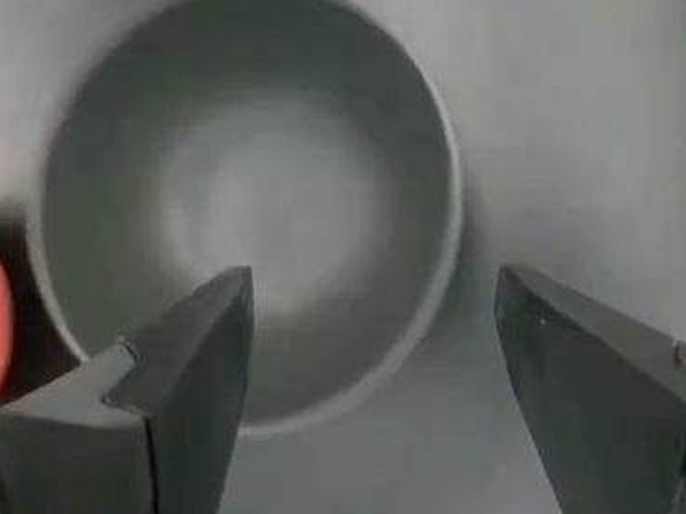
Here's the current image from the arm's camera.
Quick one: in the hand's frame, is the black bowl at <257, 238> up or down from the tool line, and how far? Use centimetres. down 5.9 centimetres
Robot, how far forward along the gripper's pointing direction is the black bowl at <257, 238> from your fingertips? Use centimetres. 14.6 centimetres
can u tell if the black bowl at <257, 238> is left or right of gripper left
